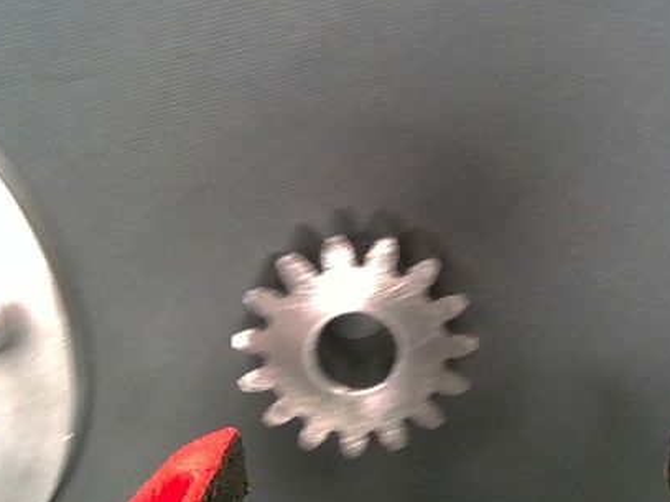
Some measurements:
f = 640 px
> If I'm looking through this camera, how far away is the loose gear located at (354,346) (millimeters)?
130
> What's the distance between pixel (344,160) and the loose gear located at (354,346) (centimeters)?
3.7
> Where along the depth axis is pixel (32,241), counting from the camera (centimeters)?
12.5
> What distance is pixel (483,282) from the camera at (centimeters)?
13.0
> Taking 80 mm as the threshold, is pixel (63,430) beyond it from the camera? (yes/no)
Yes
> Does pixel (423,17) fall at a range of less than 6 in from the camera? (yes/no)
Yes
